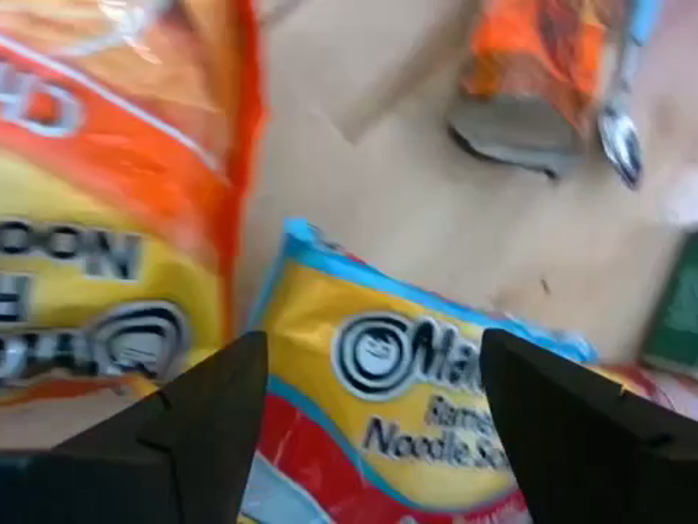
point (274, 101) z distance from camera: 5.6 inches
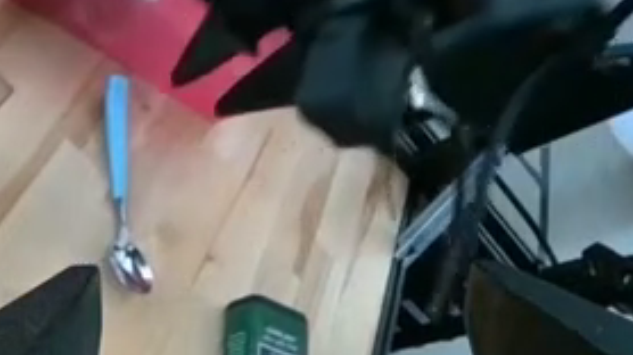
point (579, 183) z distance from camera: 152.8 inches
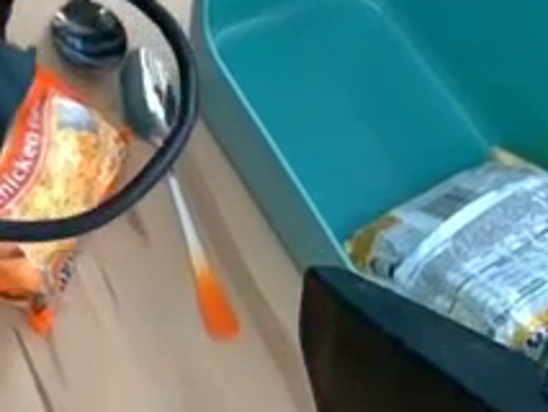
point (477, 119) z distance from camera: 21.3 inches
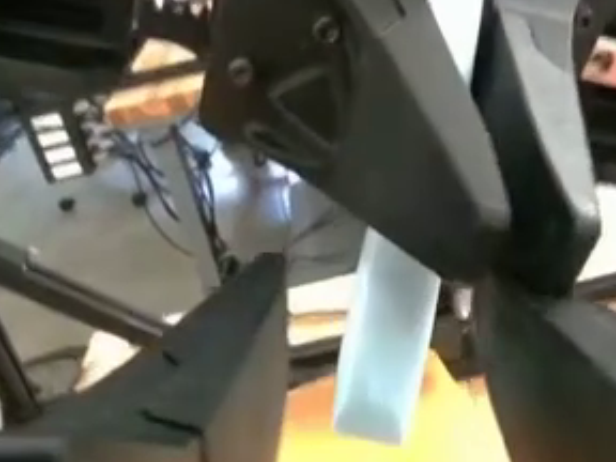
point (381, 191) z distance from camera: 4.0 inches
